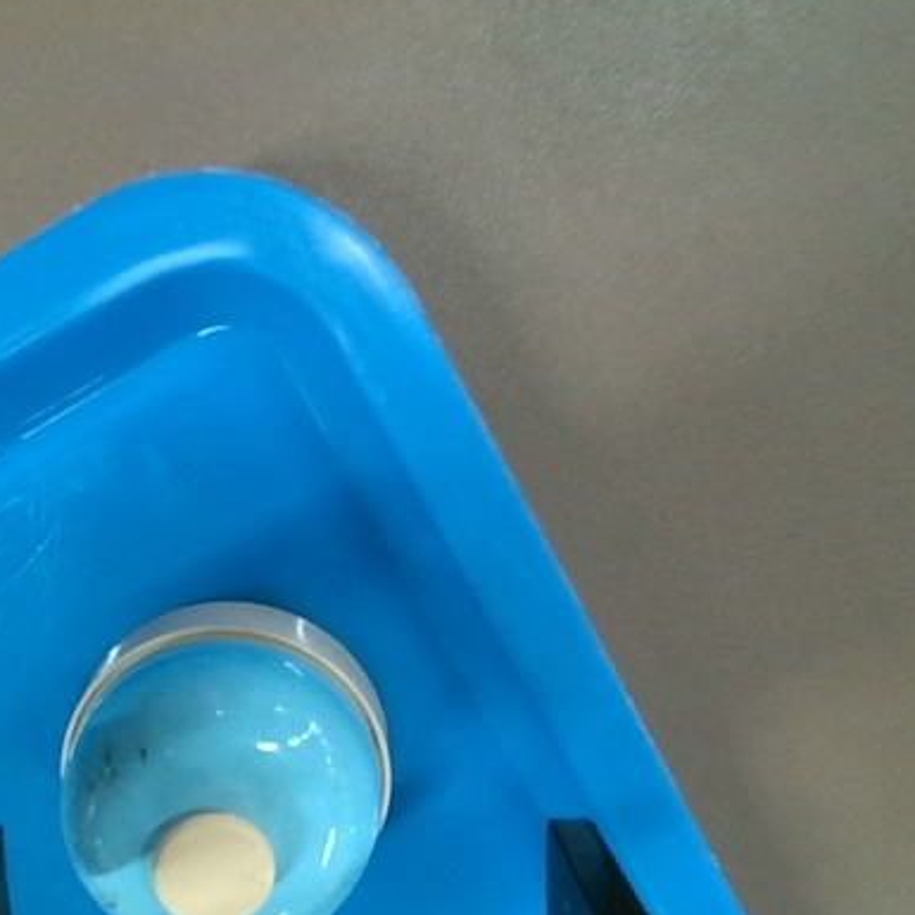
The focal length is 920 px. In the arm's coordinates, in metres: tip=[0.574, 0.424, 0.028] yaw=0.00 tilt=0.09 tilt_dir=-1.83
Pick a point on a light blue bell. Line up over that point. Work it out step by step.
Light blue bell: pixel (229, 809)
Going straight down, the gripper lands at: (275, 839)
Offset right in the image: about -0.006 m
Offset up in the image: about 0.012 m
Image right, in the arm's axes = (cos(yaw), sin(yaw)) = (cos(0.00), sin(0.00)) = (1.000, 0.000)
Image up, in the arm's axes = (-sin(yaw), cos(yaw)) = (0.000, 1.000)
Move = offset right * image right + offset up * image up = -0.006 * (1.000, 0.000) + 0.012 * (0.000, 1.000) = (-0.006, 0.012) m
New position = tip + move = (0.574, 0.424) + (-0.006, 0.012) = (0.568, 0.436) m
Distance to move = sqrt((-0.006)^2 + 0.012^2) = 0.013 m
Lined up to begin with (within 0.02 m)? 0.013 < 0.02, so yes
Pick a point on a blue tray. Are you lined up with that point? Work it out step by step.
Blue tray: pixel (355, 314)
Going straight down, the gripper lands at: (275, 839)
Offset right in the image: about 0.015 m
Offset up in the image: about 0.091 m
Image right, in the arm's axes = (cos(yaw), sin(yaw)) = (cos(0.00), sin(0.00)) = (1.000, 0.000)
Image up, in the arm's axes = (-sin(yaw), cos(yaw)) = (0.000, 1.000)
Move = offset right * image right + offset up * image up = 0.015 * (1.000, 0.000) + 0.091 * (0.000, 1.000) = (0.015, 0.091) m
New position = tip + move = (0.574, 0.424) + (0.015, 0.091) = (0.589, 0.515) m
Distance to move = sqrt(0.015^2 + 0.091^2) = 0.092 m
Lined up (within 0.02 m)? 0.092 >= 0.02, so no
